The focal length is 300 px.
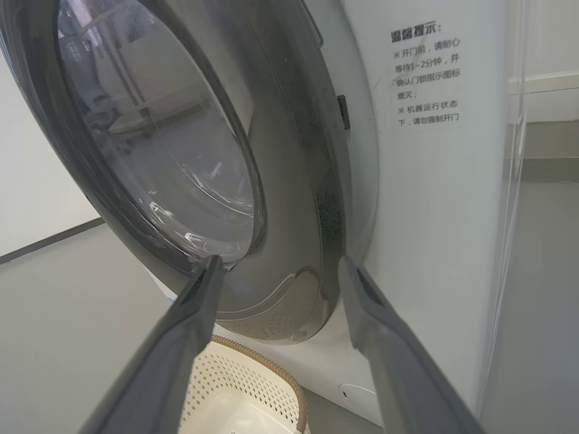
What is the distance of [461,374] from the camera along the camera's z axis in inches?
8.16

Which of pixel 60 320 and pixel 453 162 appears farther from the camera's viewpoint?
pixel 60 320

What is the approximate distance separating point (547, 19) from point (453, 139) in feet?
2.588

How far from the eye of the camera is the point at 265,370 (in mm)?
392

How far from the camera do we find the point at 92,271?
99.2cm

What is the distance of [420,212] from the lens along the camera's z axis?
6.23 inches

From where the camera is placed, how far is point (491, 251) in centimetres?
15.0

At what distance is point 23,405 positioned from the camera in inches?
22.84

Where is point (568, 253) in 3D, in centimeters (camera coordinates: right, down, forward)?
(51.6, 6.7, 55.6)

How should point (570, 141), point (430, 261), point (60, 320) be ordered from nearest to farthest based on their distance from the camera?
point (430, 261) → point (570, 141) → point (60, 320)

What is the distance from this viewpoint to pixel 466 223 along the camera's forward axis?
148 mm

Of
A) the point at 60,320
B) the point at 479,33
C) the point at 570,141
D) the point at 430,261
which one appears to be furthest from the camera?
the point at 60,320

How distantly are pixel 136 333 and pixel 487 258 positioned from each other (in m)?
0.748

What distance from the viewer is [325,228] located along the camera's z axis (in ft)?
0.459

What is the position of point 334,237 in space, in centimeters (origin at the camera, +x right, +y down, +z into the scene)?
(2.2, 1.0, 14.3)

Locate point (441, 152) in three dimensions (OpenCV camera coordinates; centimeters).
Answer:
(6.9, -2.9, 13.7)

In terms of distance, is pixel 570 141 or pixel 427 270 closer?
pixel 427 270

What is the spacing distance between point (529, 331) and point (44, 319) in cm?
116.5

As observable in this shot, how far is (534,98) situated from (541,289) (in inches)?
18.76

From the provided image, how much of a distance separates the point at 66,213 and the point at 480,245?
1551mm

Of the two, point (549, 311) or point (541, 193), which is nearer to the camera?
point (549, 311)

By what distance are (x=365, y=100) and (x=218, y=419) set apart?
0.541 m

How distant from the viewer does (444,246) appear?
0.162 meters
